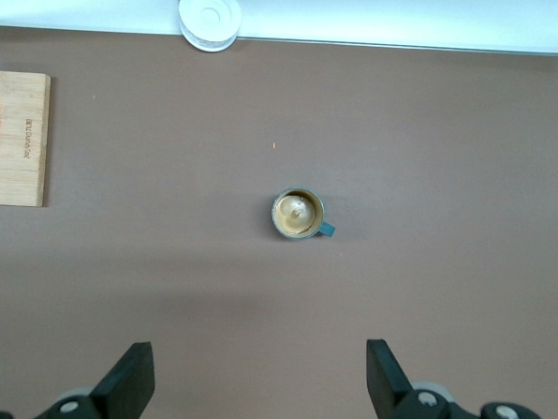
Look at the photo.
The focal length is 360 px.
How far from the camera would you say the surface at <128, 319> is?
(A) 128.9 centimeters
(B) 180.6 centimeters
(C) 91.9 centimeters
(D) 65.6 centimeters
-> (D)
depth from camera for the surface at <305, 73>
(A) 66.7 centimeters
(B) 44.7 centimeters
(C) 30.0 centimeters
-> (A)
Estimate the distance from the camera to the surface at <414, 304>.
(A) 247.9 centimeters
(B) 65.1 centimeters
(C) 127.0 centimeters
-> (B)
